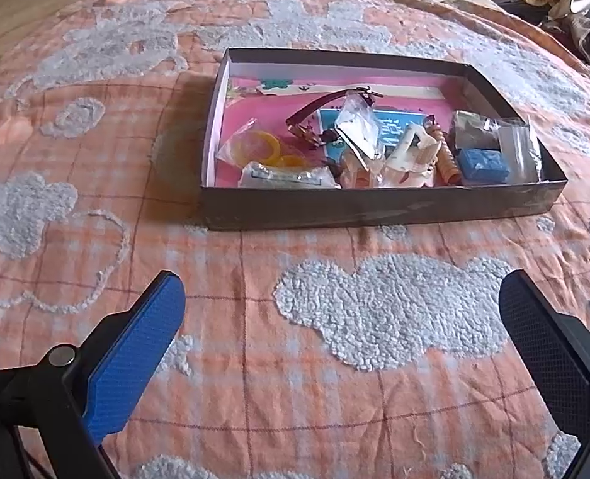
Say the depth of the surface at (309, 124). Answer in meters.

0.351

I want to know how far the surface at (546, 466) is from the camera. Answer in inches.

7.3

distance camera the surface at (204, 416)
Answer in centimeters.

19.7

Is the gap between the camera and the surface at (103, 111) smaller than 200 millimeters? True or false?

false

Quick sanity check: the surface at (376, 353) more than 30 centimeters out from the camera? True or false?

false

